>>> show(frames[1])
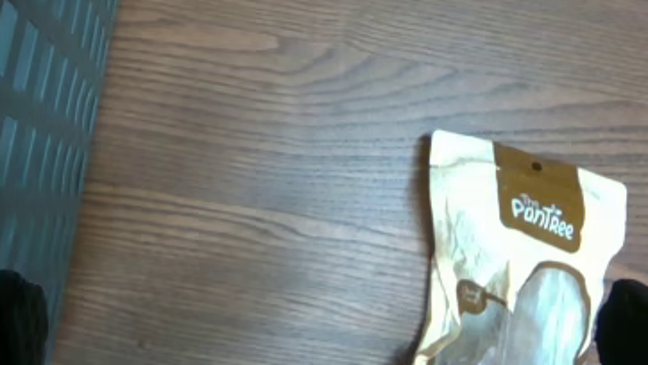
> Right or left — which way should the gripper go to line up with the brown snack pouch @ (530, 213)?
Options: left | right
right
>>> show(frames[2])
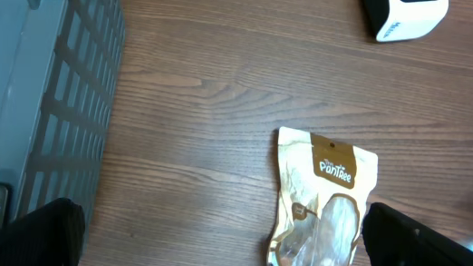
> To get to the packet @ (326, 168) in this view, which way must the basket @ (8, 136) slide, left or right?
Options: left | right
right
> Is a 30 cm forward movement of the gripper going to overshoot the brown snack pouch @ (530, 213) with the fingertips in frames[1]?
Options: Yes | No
Yes
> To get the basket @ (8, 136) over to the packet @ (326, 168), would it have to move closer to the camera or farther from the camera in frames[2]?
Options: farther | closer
farther
